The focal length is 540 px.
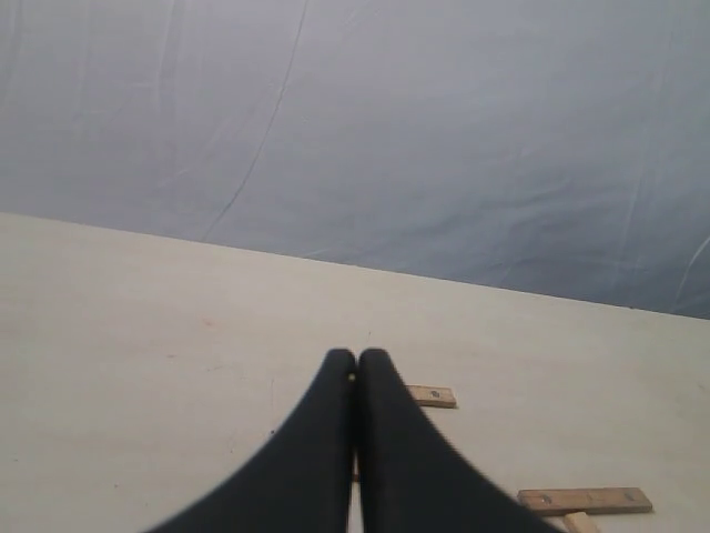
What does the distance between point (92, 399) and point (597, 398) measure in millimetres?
468

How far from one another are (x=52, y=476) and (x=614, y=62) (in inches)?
33.51

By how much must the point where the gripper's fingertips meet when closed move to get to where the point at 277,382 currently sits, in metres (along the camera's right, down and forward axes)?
(-0.066, 0.088, 0.349)

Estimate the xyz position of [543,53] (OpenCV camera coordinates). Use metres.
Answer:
(0.277, -0.274, 0.803)

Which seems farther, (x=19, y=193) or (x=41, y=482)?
(x=19, y=193)

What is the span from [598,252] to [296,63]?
1.968 feet

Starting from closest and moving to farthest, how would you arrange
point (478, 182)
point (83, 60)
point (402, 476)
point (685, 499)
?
point (402, 476), point (685, 499), point (83, 60), point (478, 182)

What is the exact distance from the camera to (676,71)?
32.73 inches

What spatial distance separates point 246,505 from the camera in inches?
2.47

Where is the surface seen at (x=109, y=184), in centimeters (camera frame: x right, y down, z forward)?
(-35.3, -8.3, 79.6)

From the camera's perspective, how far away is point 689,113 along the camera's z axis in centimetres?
86.0

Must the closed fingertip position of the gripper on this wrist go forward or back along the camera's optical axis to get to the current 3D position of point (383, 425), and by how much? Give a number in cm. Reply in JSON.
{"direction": "back", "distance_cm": 3.5}

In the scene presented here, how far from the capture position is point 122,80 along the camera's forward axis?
2.451 ft

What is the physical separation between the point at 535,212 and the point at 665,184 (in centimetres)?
21.6

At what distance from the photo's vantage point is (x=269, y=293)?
0.611m

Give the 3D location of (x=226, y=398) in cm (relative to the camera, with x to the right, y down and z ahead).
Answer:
(-10.0, 12.4, 43.7)

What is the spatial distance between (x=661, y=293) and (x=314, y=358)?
76.3 cm

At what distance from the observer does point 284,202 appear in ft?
2.772

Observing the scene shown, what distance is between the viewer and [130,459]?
1.192 ft

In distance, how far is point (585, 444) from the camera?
483mm

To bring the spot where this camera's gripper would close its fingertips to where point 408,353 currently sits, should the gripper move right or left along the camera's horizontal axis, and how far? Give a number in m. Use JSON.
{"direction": "right", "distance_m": 0.055}

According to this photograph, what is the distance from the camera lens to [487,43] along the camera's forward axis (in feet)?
2.585

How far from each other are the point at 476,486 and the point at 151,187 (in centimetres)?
80.8

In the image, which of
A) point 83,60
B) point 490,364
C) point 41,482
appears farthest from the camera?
point 83,60

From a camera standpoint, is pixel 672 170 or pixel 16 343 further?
pixel 672 170

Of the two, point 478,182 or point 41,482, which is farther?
point 478,182

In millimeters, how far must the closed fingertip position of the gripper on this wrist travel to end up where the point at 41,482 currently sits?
307
